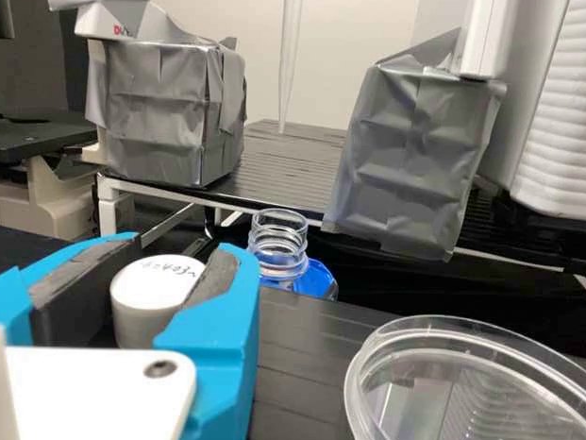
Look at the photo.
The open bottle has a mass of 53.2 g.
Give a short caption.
Blue gripper holding a white cap at a lab bench
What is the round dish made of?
It seems to be made of clear plastic.
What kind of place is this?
It looks like a laboratory workspace with covered equipment.
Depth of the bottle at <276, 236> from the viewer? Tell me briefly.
0.248 meters.
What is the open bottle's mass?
The open bottle's mass is 53.2 g.
